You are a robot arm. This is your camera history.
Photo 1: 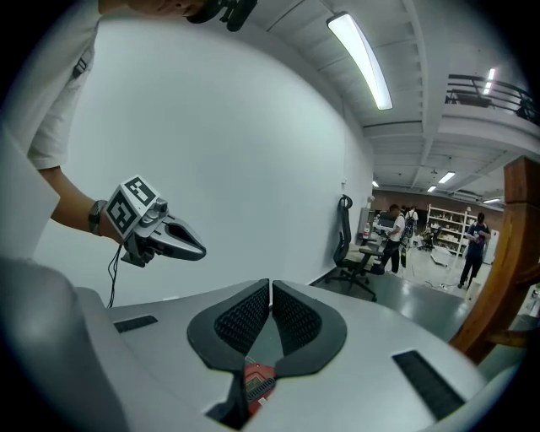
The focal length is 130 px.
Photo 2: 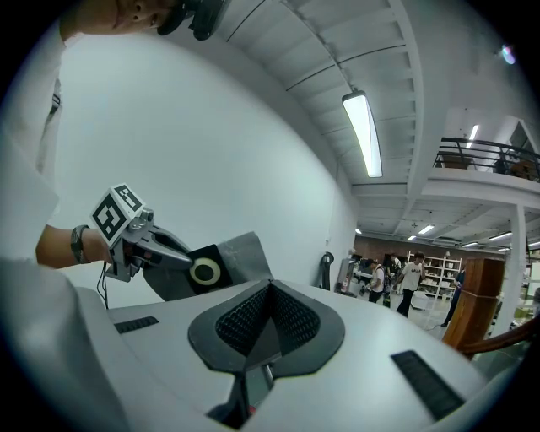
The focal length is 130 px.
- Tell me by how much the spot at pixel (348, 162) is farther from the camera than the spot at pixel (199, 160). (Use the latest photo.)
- 3.9 ft
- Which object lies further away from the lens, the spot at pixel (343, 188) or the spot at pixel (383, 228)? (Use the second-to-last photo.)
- the spot at pixel (383, 228)
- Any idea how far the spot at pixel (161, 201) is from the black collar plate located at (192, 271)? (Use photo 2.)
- 1.5 ft
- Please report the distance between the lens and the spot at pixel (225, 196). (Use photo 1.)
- 2.1 ft
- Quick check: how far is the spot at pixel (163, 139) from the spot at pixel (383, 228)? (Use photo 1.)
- 18.1 ft
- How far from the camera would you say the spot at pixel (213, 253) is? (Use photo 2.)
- 0.7 ft
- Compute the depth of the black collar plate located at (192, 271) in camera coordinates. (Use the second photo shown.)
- 0.7 ft
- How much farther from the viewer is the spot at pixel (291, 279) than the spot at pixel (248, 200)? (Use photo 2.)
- 1.3 ft
